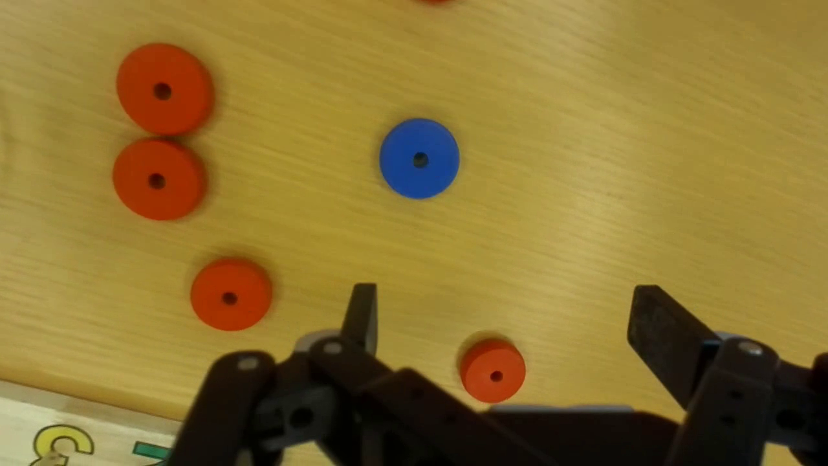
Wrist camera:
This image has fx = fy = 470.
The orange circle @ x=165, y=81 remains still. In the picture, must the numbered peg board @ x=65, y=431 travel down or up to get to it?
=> up
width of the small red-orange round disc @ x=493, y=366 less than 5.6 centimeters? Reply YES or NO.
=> YES.
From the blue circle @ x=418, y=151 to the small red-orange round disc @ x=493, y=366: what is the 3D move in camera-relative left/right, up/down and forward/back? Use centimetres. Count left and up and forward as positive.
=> (-4.2, -11.2, 4.1)
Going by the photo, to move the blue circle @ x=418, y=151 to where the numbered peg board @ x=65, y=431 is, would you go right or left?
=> left
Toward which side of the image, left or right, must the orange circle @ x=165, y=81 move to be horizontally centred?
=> right
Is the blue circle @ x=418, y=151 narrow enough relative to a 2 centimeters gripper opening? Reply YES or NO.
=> NO.
